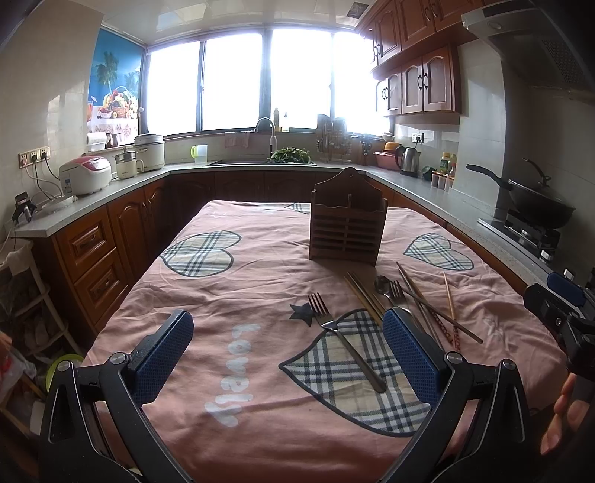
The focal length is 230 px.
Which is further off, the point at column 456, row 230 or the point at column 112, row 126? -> the point at column 112, row 126
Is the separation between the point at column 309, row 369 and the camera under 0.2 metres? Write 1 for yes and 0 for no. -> 0
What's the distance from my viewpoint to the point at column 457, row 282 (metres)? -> 0.382 metres
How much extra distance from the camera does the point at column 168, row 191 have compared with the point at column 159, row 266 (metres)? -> 1.099 metres
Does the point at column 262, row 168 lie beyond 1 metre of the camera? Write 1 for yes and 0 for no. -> 1
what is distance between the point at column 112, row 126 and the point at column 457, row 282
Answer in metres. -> 2.488 metres
